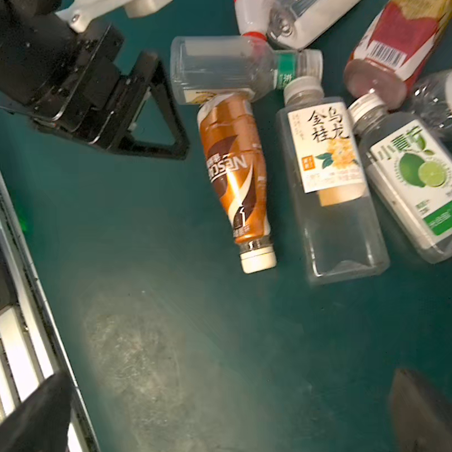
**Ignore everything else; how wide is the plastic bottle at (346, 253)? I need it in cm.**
6.6

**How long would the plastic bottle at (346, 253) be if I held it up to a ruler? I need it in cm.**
19.2

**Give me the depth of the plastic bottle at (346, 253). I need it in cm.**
31.8

